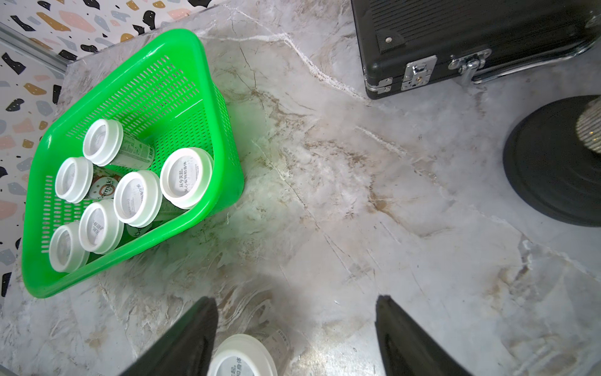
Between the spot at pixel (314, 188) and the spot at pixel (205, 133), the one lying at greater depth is the spot at pixel (205, 133).
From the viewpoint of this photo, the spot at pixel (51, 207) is 35.4 cm away.
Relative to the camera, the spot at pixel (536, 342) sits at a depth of 18.4 cm.
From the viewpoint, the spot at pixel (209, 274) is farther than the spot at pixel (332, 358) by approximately 7.6 cm.
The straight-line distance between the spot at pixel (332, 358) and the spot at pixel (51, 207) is 49.0 cm.
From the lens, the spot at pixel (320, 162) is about 28.4 cm away.
